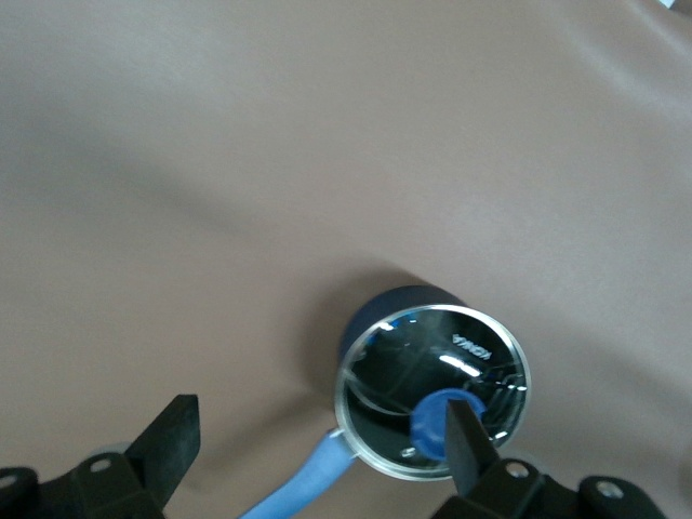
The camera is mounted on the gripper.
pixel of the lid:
(433, 406)
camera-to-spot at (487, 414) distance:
361 millimetres
